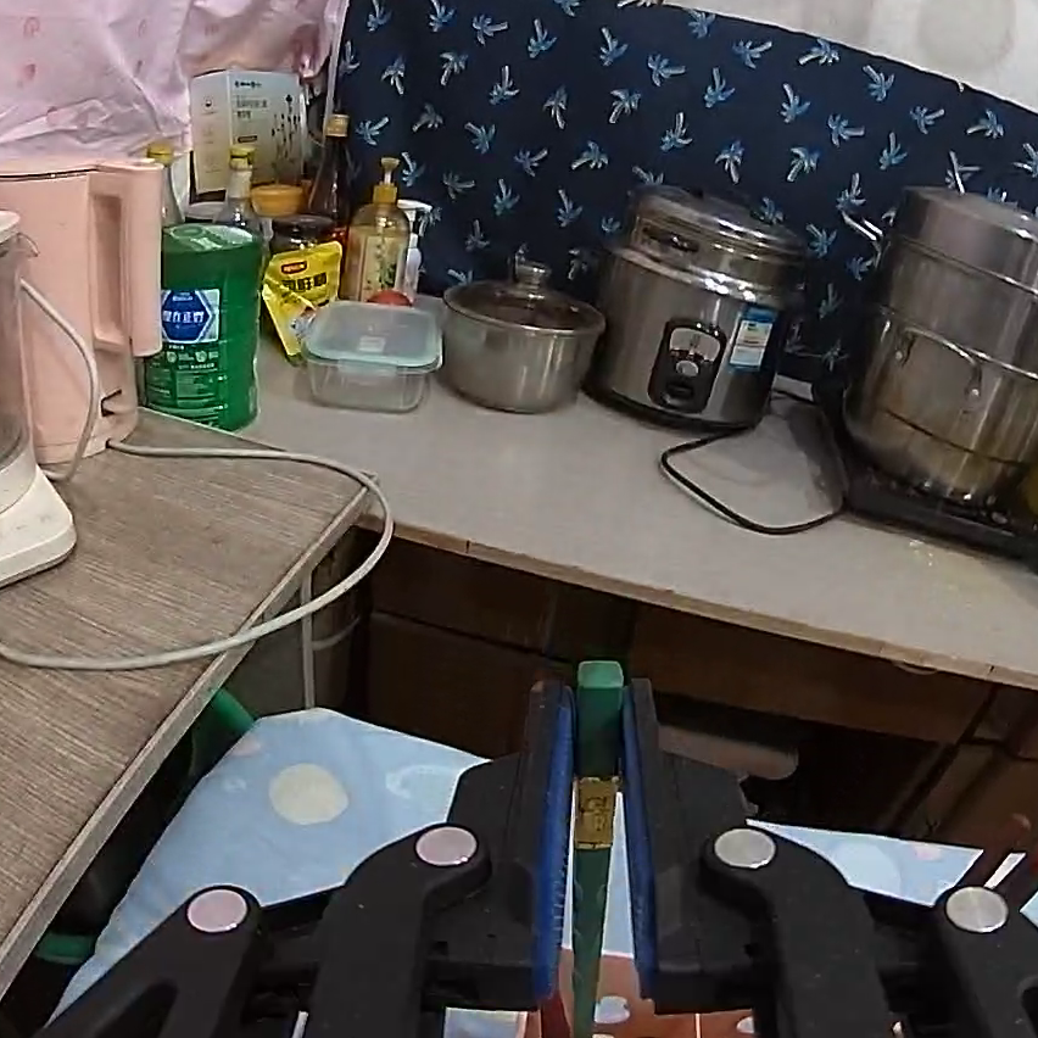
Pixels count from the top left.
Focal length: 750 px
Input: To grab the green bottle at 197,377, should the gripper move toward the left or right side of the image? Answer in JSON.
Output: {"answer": "left"}
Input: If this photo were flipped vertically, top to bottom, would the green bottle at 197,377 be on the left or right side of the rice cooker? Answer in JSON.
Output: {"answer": "left"}
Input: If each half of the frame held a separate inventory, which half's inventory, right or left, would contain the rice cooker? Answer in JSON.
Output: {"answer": "right"}
